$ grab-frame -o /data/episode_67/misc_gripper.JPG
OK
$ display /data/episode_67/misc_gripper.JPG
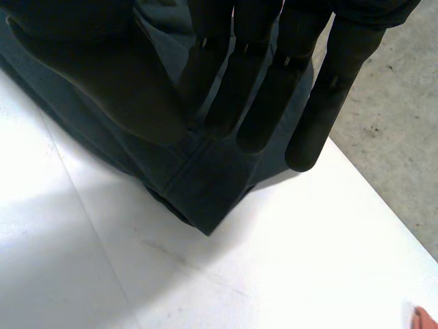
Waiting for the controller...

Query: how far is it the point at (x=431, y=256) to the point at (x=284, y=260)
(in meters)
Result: 0.451 m
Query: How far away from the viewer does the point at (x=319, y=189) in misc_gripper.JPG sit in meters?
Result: 0.372 m
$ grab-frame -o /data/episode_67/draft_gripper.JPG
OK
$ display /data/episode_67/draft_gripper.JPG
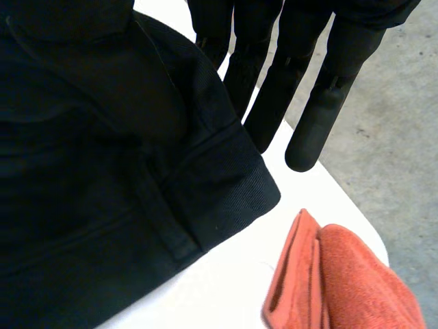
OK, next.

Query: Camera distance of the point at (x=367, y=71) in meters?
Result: 0.520 m
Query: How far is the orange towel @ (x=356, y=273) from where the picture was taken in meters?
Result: 0.278 m
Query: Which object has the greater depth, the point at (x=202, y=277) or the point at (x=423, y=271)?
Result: the point at (x=423, y=271)
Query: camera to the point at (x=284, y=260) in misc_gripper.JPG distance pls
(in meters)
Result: 0.231 m
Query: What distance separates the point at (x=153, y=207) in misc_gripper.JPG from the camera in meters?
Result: 0.183 m
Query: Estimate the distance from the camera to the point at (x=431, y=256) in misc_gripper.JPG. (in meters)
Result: 0.504 m
